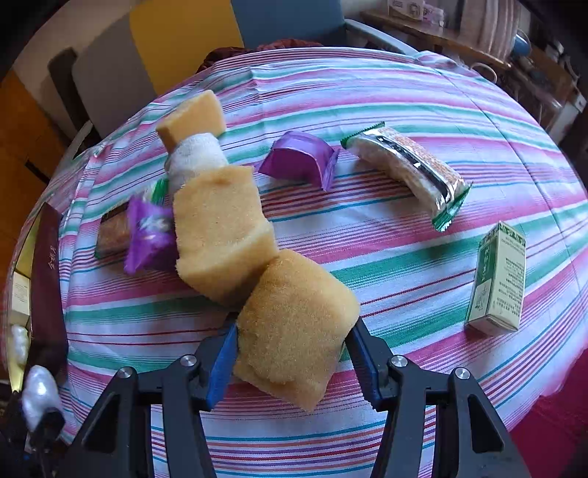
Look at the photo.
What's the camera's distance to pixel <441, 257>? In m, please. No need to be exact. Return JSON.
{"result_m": 0.14}
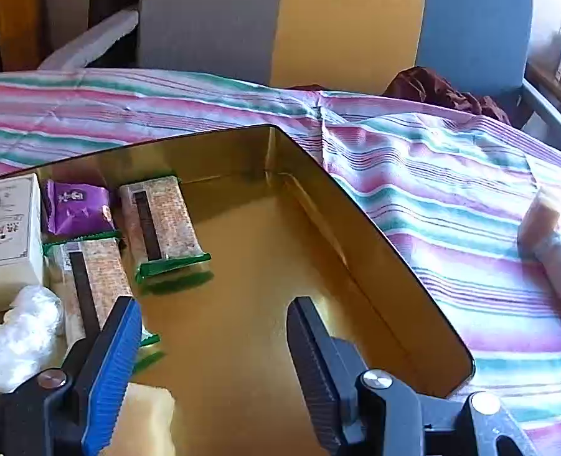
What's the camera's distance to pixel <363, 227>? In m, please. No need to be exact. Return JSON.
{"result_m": 0.27}
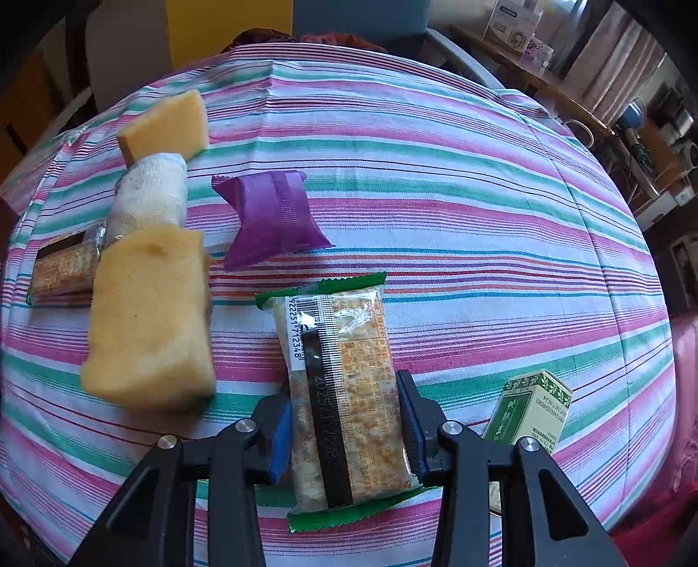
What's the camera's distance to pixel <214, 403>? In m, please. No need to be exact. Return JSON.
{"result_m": 0.11}
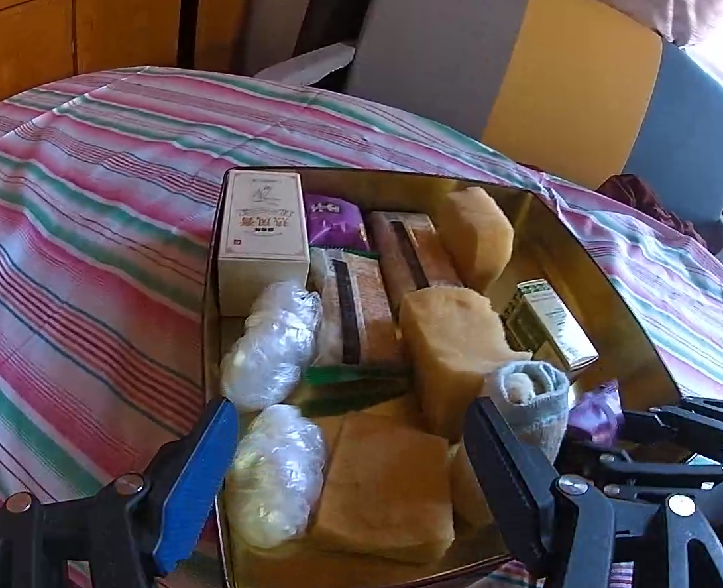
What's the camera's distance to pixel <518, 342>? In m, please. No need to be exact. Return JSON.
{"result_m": 0.27}
